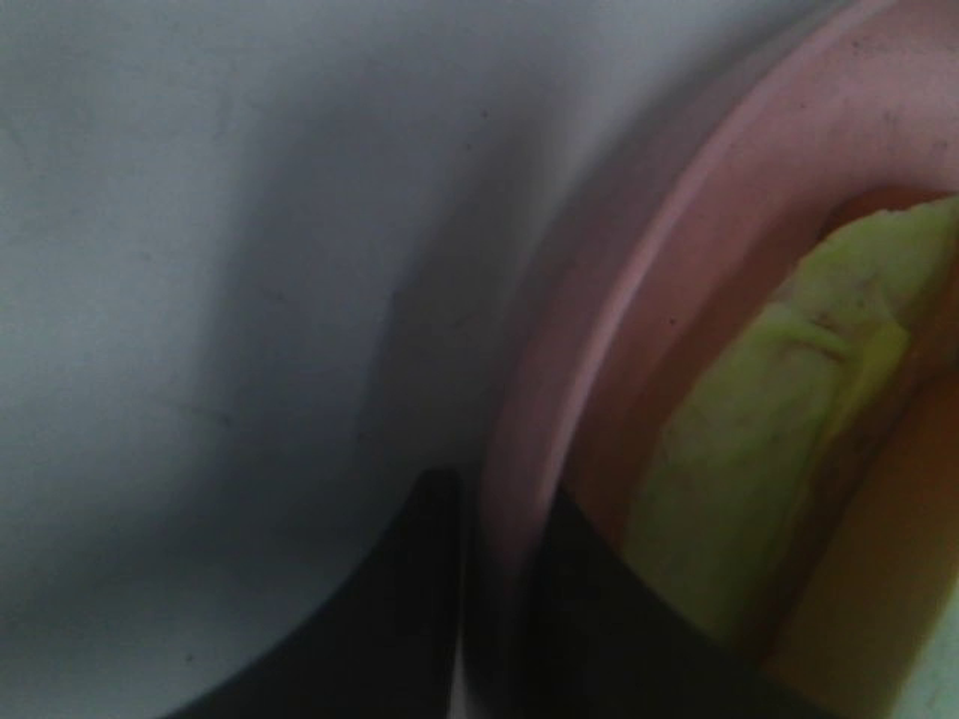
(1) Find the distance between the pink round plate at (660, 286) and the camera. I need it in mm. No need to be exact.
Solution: About 121 millimeters
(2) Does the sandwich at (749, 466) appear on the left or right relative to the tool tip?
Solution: Right
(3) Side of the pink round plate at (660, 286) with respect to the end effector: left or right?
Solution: Right
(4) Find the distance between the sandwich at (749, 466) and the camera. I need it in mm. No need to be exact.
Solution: About 122 millimeters
